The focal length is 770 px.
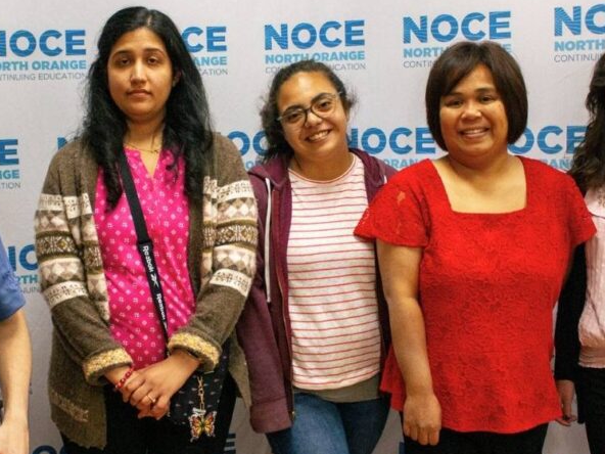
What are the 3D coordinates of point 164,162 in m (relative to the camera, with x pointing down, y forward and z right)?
(-0.17, 2.00, -0.36)

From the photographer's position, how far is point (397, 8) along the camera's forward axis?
2.79 m

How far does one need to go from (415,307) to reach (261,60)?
46.5 inches

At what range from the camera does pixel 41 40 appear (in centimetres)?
259

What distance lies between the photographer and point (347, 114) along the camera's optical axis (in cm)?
225

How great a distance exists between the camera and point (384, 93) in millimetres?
2826

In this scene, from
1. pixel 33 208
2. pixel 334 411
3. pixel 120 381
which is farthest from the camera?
pixel 33 208

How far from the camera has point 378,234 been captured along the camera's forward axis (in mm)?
1993

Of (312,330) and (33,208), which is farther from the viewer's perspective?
(33,208)

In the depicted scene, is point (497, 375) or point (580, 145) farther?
point (580, 145)

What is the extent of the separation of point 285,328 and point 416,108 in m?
1.11

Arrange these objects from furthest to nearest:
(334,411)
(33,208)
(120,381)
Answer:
(33,208) → (334,411) → (120,381)

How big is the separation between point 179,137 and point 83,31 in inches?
33.1

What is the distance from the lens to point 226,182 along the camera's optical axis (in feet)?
6.63

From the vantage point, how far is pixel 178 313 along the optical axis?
1.92 m

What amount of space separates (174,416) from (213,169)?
0.64 m

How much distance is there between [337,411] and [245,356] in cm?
31

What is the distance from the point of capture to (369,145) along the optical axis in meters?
2.86

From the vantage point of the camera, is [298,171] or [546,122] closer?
[298,171]

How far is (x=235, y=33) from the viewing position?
8.91 feet

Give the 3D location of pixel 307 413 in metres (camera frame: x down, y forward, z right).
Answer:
(0.51, 2.12, 0.01)

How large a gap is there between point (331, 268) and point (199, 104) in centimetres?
57

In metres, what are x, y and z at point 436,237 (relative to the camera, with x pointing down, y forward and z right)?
(0.03, 1.96, 0.33)
